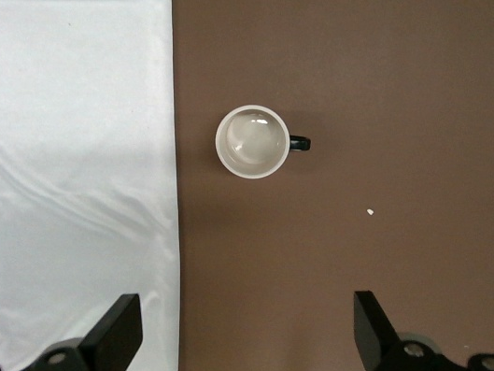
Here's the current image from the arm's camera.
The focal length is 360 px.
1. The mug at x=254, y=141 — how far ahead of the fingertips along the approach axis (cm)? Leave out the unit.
39.0
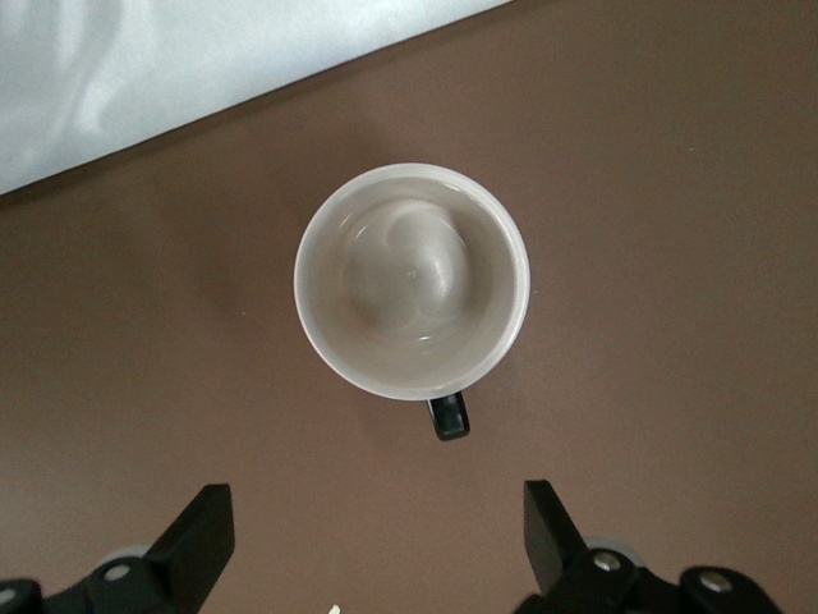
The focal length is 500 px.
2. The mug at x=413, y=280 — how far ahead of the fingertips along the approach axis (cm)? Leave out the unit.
12.8
